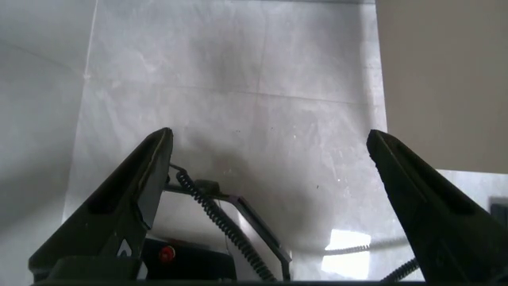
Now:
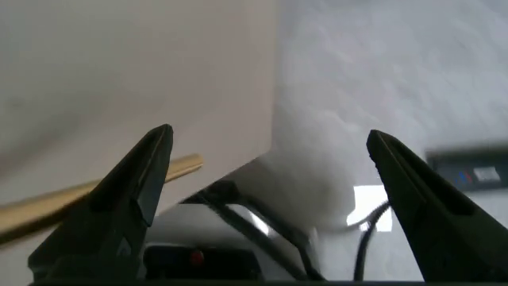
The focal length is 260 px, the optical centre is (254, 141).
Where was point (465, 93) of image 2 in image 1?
out of view
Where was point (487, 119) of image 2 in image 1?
out of view
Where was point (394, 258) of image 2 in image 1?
out of view
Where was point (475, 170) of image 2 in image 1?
out of view
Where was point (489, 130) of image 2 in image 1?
out of view
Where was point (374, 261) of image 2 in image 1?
out of view
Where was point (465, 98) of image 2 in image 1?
out of view
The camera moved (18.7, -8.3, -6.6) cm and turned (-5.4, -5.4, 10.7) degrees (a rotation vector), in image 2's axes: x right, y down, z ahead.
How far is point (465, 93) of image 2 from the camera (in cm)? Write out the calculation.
In image 1: out of view, so can't triangulate
Depth ≈ 62.0 cm
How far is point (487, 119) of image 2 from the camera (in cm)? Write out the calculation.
In image 1: out of view, so can't triangulate
Depth ≈ 60.3 cm
